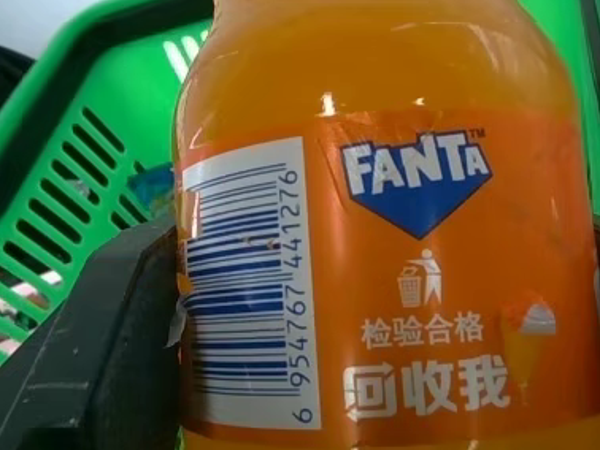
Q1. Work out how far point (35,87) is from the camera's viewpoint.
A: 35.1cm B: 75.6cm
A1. A

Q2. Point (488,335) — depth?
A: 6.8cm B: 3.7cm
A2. A

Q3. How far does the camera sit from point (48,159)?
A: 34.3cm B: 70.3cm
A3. A

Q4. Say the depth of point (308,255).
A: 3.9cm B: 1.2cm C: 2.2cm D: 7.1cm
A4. D

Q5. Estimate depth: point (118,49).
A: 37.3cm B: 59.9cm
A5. A

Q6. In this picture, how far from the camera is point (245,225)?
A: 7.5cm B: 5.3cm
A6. A

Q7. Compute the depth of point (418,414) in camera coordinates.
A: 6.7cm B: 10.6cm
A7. A

